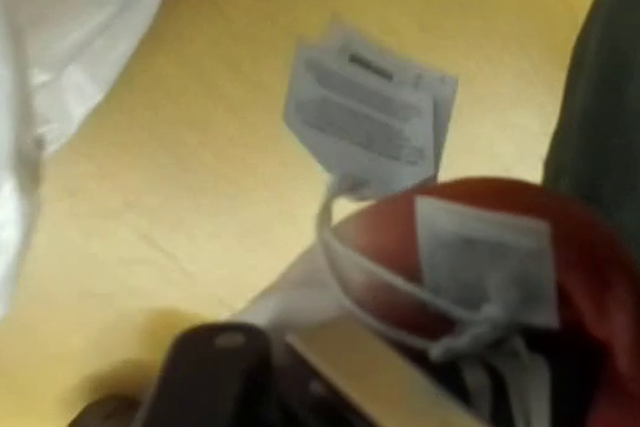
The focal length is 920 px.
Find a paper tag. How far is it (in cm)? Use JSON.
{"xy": [482, 247], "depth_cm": 12.8}
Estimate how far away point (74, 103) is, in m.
0.291
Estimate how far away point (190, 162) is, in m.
0.330
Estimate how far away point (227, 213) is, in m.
0.340
